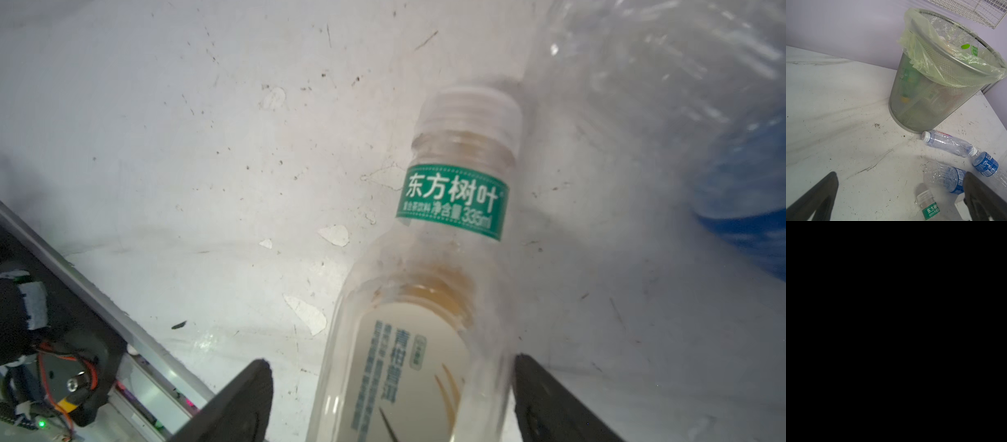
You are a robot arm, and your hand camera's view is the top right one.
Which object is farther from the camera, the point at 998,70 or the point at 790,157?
the point at 790,157

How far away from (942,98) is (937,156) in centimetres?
22.1

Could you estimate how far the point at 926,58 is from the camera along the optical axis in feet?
0.785

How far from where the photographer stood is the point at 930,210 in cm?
29.2

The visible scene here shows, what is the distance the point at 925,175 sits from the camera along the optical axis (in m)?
0.374

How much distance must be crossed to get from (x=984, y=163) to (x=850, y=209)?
0.417 meters

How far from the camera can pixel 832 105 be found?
412mm

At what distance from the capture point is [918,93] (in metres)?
0.321

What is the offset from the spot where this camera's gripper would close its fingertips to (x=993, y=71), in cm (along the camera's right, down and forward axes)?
(17.4, -11.6, 12.3)

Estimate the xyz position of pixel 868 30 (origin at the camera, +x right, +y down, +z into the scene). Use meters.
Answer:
(-0.111, -0.304, 0.504)

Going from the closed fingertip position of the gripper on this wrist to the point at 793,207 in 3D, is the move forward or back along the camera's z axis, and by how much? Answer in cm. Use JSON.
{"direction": "back", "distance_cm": 2.9}

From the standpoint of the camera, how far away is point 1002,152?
1.753 ft

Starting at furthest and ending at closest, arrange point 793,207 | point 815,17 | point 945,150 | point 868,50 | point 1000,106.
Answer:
point 1000,106 → point 868,50 → point 815,17 → point 945,150 → point 793,207

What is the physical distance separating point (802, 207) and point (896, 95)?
0.350 m

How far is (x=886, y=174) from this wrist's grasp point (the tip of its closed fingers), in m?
0.276

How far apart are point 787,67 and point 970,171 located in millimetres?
721

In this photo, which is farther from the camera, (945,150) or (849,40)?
(849,40)

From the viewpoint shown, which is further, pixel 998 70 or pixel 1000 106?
pixel 1000 106

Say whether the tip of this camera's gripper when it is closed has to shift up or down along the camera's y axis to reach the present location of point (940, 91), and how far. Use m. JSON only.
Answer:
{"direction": "up", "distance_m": 0.091}

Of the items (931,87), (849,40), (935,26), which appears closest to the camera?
(931,87)

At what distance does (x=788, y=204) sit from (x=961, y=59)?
42.2cm

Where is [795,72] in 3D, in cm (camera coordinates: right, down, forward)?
(-34.5, -12.2, 43.8)

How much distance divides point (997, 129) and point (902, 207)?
0.609 m

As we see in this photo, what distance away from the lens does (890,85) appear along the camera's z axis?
55.1 centimetres

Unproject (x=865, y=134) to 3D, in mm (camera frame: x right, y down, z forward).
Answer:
(-95, 68, 391)

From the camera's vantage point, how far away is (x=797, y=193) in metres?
0.274

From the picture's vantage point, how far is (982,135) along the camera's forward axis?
55.8 centimetres
